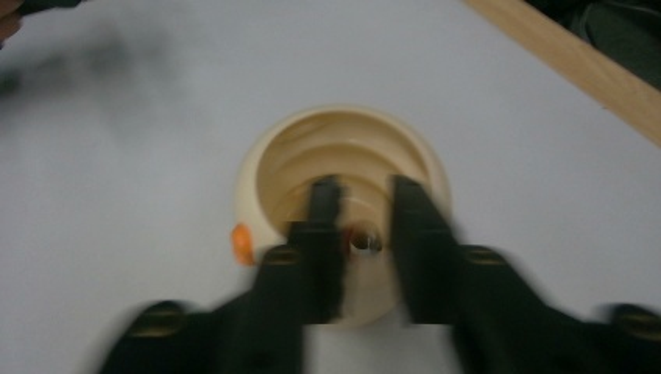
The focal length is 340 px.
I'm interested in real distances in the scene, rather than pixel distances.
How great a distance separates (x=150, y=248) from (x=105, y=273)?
0.031 metres

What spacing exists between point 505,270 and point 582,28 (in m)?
1.854

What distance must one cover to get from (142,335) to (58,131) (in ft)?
1.017

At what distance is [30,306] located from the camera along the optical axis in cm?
21.4

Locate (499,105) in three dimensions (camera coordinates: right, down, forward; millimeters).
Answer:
(156, -75, 310)

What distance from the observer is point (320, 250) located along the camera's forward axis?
8.3 cm

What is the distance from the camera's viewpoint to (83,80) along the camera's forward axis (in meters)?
0.319

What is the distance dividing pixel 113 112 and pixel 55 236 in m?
0.117

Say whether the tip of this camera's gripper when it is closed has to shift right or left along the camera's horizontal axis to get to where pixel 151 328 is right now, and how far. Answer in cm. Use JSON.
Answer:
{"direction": "left", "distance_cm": 4.1}

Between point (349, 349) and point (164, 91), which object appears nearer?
point (349, 349)

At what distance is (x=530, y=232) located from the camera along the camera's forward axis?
0.804 feet

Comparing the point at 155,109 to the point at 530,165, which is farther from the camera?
the point at 155,109

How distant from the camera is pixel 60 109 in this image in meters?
0.299

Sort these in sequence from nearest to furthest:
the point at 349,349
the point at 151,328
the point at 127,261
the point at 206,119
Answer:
the point at 151,328 < the point at 349,349 < the point at 127,261 < the point at 206,119

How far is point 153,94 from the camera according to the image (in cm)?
31.1

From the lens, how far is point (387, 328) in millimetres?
211

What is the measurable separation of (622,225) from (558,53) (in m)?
0.224

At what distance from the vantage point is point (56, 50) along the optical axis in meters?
0.340

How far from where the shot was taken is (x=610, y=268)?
9.15 inches

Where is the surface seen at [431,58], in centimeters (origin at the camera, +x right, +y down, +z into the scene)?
(10.2, -13.0, 34.1)

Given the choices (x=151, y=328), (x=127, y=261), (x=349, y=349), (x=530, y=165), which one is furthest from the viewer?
(x=530, y=165)

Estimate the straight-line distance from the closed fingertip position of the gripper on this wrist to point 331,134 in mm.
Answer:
80

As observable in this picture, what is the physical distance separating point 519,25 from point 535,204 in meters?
0.262

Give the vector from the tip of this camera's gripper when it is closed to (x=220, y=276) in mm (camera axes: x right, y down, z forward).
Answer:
(-82, 53, 113)

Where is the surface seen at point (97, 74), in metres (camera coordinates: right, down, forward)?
(-0.223, -0.108, 0.323)

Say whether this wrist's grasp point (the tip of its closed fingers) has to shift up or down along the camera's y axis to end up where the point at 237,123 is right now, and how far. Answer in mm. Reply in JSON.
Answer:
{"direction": "up", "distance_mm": 61}

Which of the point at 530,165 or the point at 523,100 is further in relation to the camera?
the point at 523,100
